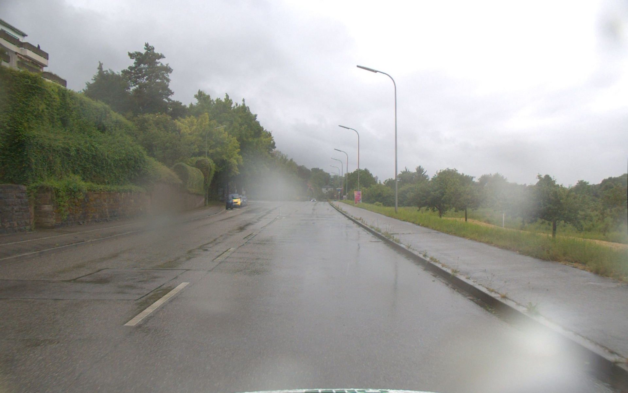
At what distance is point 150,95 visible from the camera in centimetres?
7105

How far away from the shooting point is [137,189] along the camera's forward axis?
95.3 ft

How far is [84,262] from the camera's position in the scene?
1145 cm

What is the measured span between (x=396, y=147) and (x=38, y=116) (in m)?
19.8

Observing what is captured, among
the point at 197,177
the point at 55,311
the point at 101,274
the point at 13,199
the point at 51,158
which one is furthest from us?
the point at 197,177

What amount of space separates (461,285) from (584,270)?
2250 millimetres

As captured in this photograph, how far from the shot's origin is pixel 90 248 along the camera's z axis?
47.1 ft

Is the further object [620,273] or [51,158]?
[51,158]

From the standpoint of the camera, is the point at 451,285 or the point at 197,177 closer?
the point at 451,285

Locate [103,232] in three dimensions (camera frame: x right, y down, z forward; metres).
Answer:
(-7.48, 1.29, 18.34)

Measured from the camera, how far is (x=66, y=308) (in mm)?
6967

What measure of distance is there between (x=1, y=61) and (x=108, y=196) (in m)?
7.41

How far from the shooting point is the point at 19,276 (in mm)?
9506

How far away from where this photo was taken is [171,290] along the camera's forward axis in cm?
803

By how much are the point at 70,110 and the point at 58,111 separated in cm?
89

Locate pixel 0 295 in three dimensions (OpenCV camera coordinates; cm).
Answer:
(-462, 141, 767)

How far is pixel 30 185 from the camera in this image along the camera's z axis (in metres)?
18.9

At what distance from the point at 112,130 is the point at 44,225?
11261 mm

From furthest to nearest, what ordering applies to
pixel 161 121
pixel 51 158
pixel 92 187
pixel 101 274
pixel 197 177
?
pixel 161 121, pixel 197 177, pixel 92 187, pixel 51 158, pixel 101 274

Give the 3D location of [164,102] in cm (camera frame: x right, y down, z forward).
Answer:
(-2031, -1132, 6929)

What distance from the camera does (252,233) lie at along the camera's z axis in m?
19.8

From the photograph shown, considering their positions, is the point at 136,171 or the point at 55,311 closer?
the point at 55,311

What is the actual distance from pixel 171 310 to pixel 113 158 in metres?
22.2
